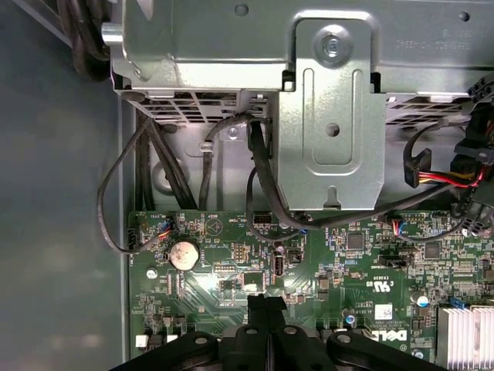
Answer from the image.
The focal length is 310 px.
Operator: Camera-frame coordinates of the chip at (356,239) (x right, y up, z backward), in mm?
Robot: (79, -36, -221)
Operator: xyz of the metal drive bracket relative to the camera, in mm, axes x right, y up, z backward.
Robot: (37, 28, -135)
